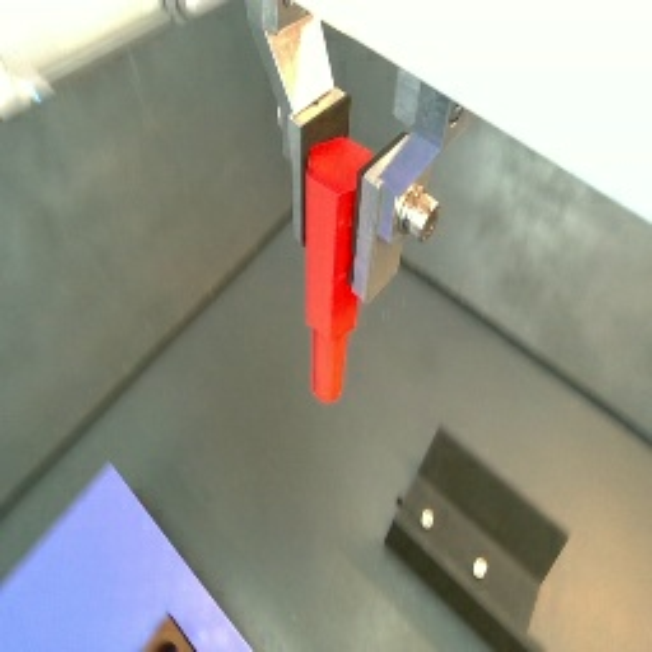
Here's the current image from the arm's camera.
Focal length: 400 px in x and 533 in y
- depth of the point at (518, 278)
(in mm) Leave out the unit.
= 444
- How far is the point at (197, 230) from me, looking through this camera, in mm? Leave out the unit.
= 450
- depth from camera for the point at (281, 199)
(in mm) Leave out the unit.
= 526
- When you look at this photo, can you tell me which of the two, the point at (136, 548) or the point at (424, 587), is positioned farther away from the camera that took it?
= point at (424, 587)
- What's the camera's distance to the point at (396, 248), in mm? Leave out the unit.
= 142
